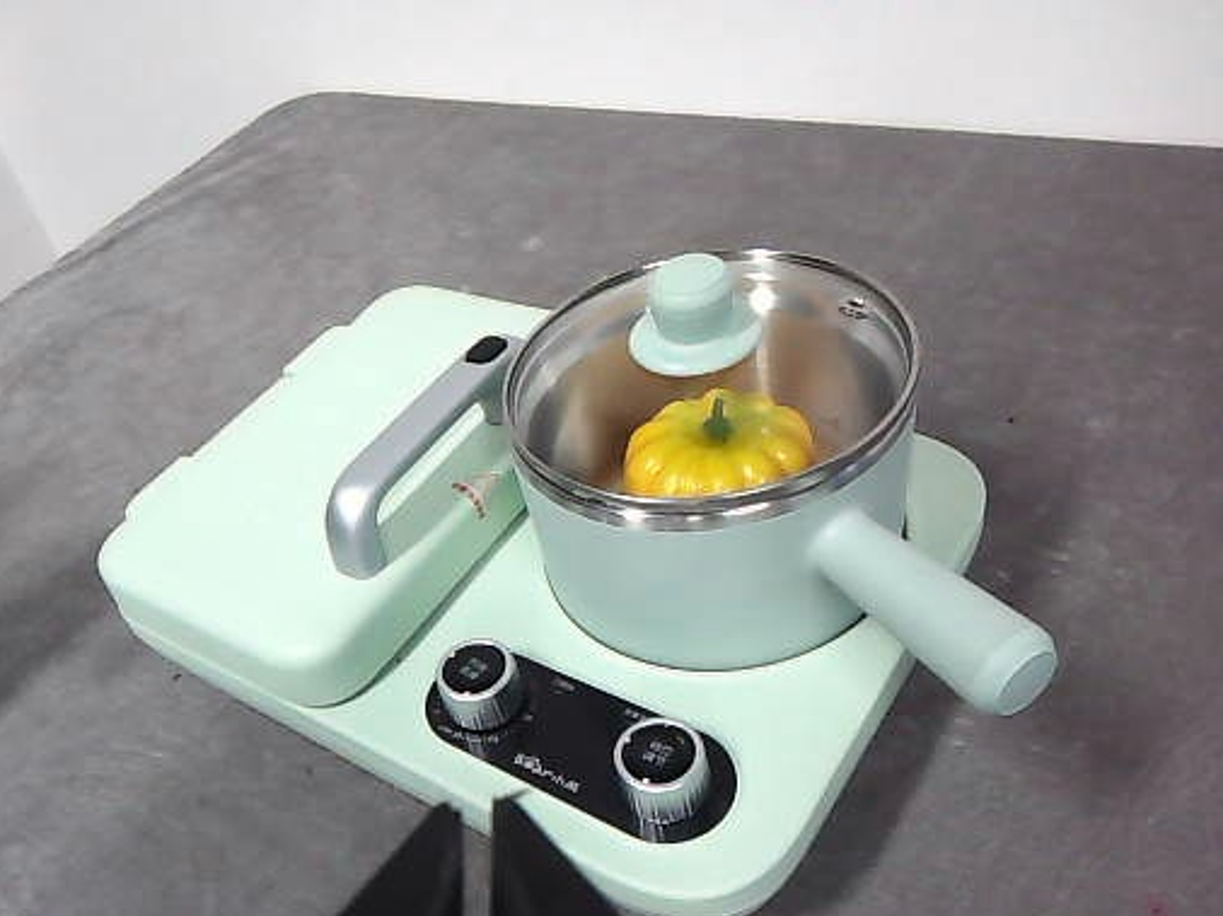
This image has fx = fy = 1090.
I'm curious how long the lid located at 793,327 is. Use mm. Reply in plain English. around 152 mm
